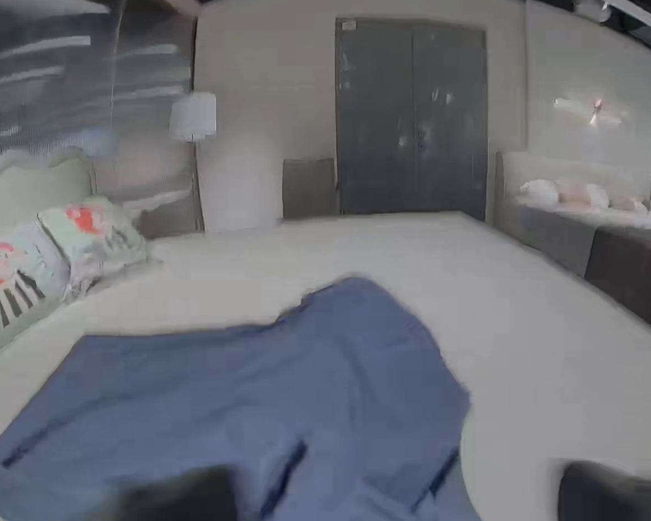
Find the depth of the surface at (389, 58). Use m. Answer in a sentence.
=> The z-distance from the camera to the surface at (389, 58) is 2.6 metres.
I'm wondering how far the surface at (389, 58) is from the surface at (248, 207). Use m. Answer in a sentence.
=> The distance of the surface at (248, 207) from the surface at (389, 58) is about 1.9 metres.
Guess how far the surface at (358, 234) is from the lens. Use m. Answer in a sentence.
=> From where the picture was taken, the surface at (358, 234) is about 1.1 metres away.
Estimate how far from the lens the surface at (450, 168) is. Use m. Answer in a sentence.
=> Looking through the camera, the surface at (450, 168) is about 2.8 metres away.
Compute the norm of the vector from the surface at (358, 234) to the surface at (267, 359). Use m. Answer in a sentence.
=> The Euclidean distance from the surface at (358, 234) to the surface at (267, 359) measures 0.8 metres.
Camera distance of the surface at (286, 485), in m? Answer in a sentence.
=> The surface at (286, 485) sits 0.2 metres from the camera.
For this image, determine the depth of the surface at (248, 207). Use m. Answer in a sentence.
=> Looking through the camera, the surface at (248, 207) is about 3.0 metres away.
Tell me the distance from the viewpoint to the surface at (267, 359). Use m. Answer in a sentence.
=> The surface at (267, 359) has a depth from the camera of 0.4 metres.
